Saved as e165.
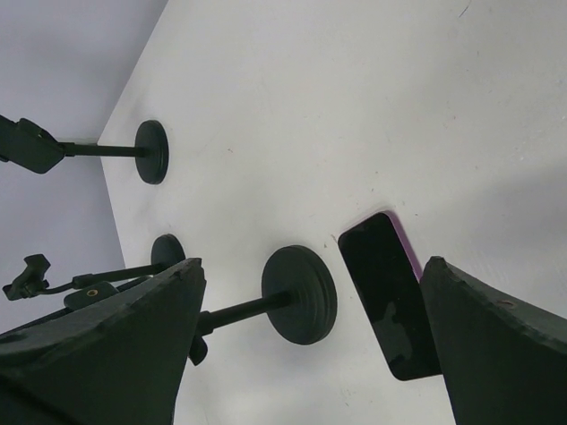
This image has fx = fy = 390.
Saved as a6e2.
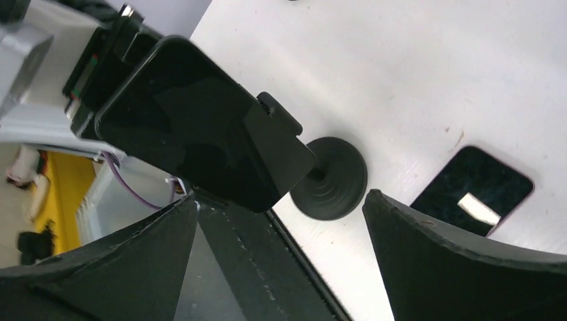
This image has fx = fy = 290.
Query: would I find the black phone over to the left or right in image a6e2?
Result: Left.
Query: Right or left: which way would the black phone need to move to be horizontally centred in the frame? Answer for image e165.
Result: Left.
